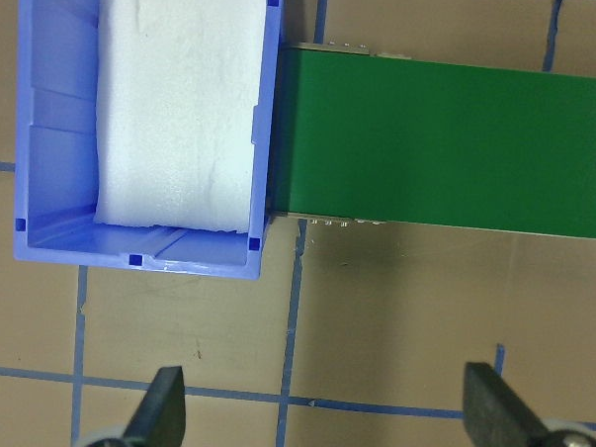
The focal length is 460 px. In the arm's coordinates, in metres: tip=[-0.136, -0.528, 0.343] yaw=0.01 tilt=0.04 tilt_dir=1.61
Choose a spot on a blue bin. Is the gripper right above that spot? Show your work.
Blue bin: at (56, 229)
Where the gripper would land: (298, 240)
Error right in the image ≈ -0.218 m
Error up in the image ≈ 0.028 m
Image right, in the arm's axes = (cos(yaw), sin(yaw)) = (cos(0.01), sin(0.01)) = (1.000, 0.010)
Image up, in the arm's axes = (-sin(yaw), cos(yaw)) = (-0.010, 1.000)
Move = error right × image right + error up × image up = -0.218 × (1.000, 0.010) + 0.028 × (-0.010, 1.000) = (-0.218, 0.026) m
Target = tip + move = (-0.136, -0.528) + (-0.218, 0.026) = (-0.354, -0.502) m
Distance to move = √((-0.218)² + 0.026²) = 0.220 m
Lined up (within 0.02 m)? 0.220 ≥ 0.02, so no
